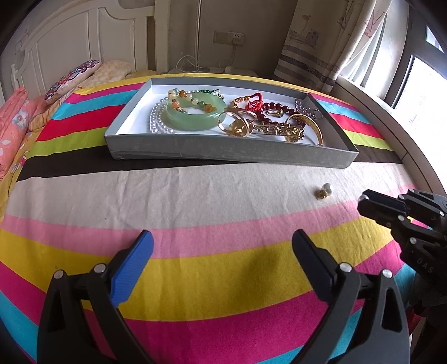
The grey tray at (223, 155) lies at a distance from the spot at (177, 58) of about 98.9 cm.
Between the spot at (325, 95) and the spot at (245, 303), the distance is 53.5 cm.
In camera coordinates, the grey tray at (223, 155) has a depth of 16.1 cm.
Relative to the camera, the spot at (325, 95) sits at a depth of 39.1 cm.
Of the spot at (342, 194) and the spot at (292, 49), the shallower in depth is the spot at (342, 194).
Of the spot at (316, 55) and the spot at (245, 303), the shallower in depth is the spot at (245, 303).
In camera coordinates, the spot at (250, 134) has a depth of 19.6 cm.
